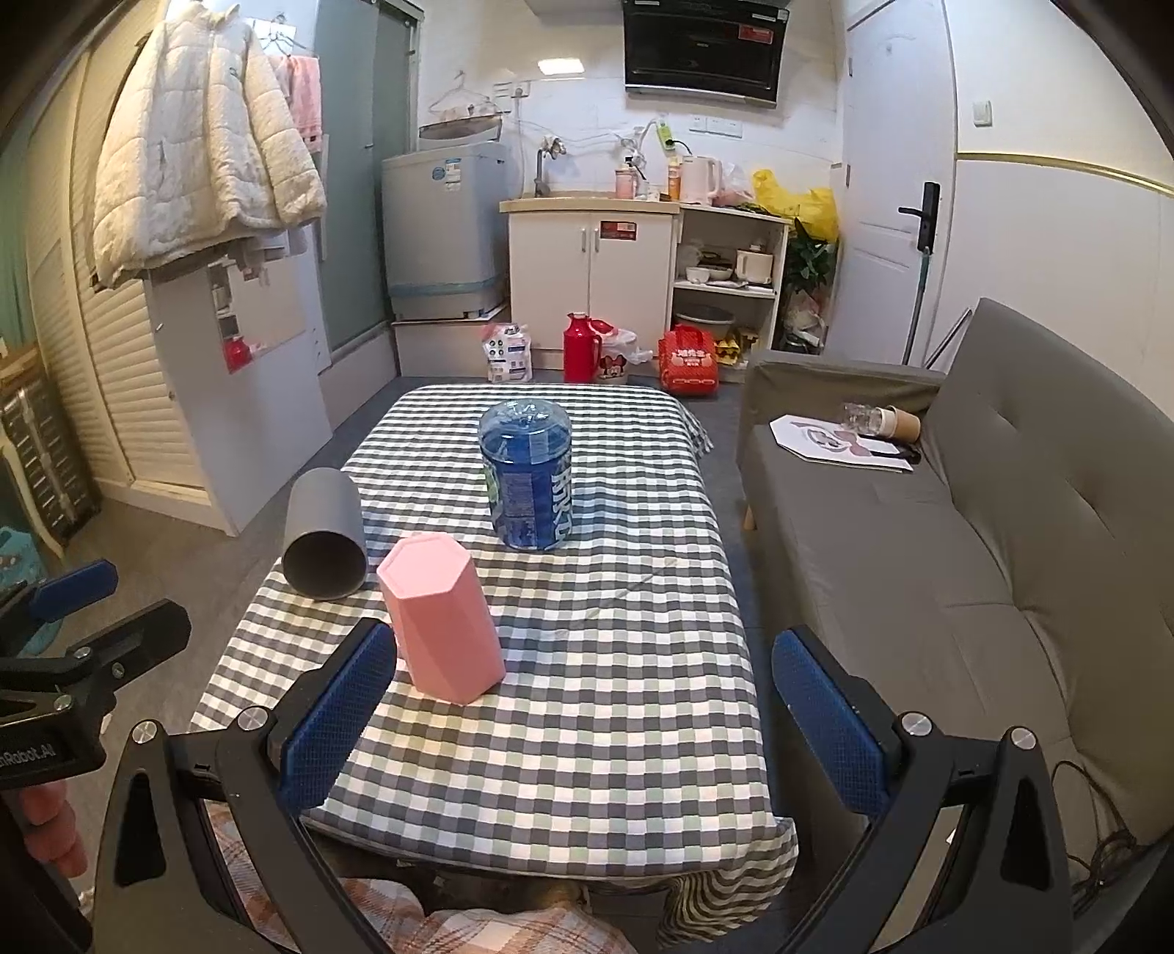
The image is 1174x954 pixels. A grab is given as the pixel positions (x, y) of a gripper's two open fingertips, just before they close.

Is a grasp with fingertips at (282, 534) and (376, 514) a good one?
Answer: Yes

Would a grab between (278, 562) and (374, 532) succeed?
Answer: Yes

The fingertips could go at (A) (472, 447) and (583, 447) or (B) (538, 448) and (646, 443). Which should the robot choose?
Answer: A

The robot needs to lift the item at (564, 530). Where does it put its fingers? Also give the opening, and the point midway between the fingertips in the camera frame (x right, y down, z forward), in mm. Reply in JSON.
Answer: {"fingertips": [[468, 456], [583, 447]], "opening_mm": 90, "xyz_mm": [-48, -32, 349]}

